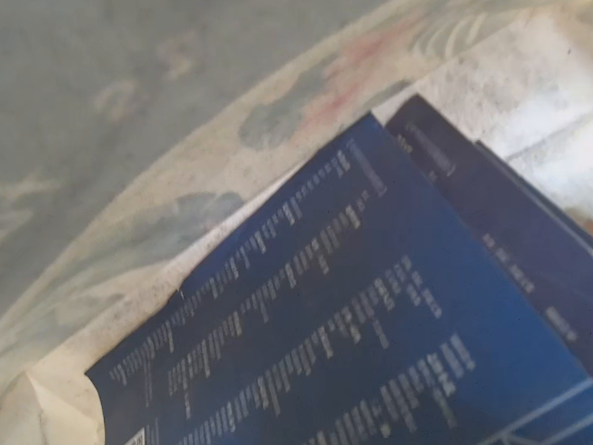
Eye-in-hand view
From where this photo was taken, how far away is the surface at column 212, row 296? Use centimeters. No need to be exact. Answer in JSON.
=> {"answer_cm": 18}
depth of the surface at column 329, row 341
Use centimeters. No need to be exact. Answer in JSON.
=> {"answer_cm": 14}
Estimate how far from the lens the surface at column 360, row 420 is. Use centimeters. No need to be exact. Answer in JSON.
=> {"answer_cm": 12}
How far back is the surface at column 295, row 268 relative to the surface at column 469, row 386, as seen by the camera? Use centimeters. No need to be exact. Answer in JSON.
=> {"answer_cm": 5}
Give the 3D distance separating the surface at column 212, row 296 and the surface at column 265, row 421. Use centimeters. No need to be exact. Answer in JSON.
=> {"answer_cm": 6}
